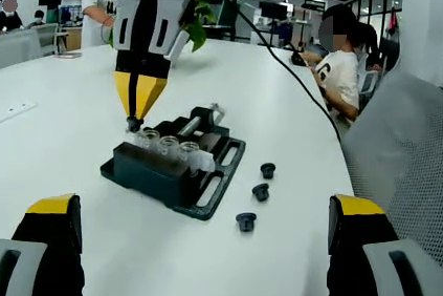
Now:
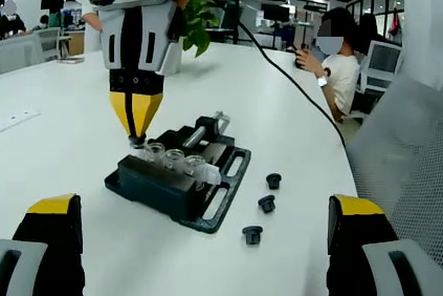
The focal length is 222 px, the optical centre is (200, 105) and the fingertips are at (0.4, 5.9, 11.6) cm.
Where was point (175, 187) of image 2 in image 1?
[169, 172]
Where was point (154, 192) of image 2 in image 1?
[148, 178]
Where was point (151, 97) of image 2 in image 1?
[156, 79]
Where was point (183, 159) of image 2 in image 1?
[178, 145]
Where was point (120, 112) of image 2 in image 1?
[123, 94]
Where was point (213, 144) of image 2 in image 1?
[207, 134]
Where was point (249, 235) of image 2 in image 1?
[243, 222]
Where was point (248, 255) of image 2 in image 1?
[242, 242]
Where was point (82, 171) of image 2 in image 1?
[78, 164]
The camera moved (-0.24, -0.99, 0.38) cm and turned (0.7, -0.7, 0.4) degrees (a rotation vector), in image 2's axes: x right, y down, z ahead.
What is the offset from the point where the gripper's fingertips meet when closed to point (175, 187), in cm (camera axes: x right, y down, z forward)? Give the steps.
In image 1: (169, 172)
Lens distortion: too large to triangulate
Depth by eye ≈ 19.0 cm
Right of the camera ≈ -2.2 cm
Down from the camera ≈ 7.4 cm
Offset = (right, down, depth) - fingertips = (-2.2, 7.4, 19.0) - (0.4, 5.9, 11.6) = (-2.6, 1.5, 7.4) cm
Is that point where the fingertips would close? no
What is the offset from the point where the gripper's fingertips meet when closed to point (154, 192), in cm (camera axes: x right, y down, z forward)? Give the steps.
In image 1: (148, 178)
Lens distortion: too large to triangulate
Depth by eye ≈ 19.9 cm
Right of the camera ≈ -4.4 cm
Down from the camera ≈ 8.4 cm
Offset = (right, down, depth) - fingertips = (-4.4, 8.4, 19.9) - (0.4, 5.9, 11.6) = (-4.8, 2.5, 8.3) cm
Is that point where the fingertips would close? no
